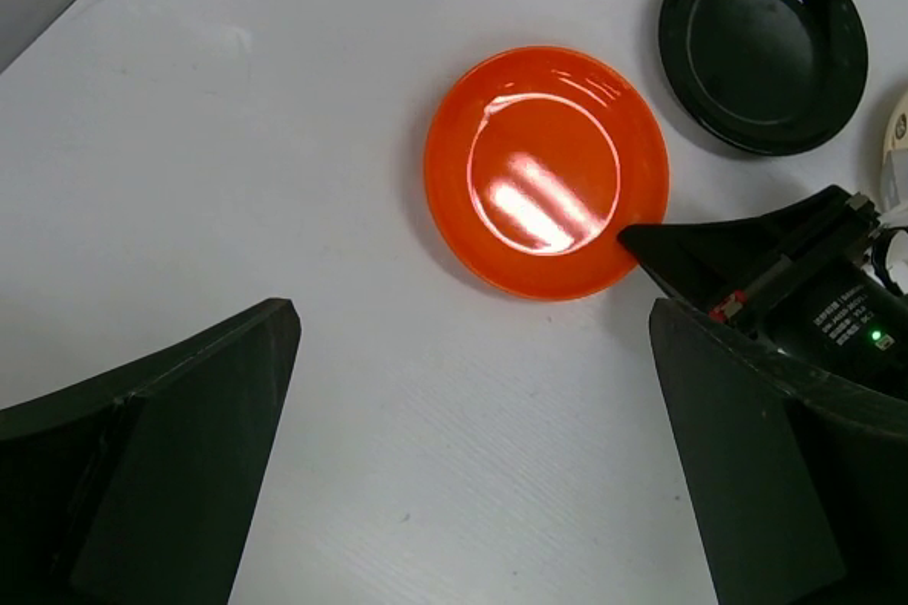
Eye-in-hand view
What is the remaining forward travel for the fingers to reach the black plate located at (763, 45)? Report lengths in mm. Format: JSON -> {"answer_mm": 273}
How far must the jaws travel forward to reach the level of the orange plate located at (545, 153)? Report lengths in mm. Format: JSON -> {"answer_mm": 192}
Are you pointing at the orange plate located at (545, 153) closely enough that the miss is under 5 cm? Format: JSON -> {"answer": false}
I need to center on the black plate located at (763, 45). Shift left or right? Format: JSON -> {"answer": "right"}
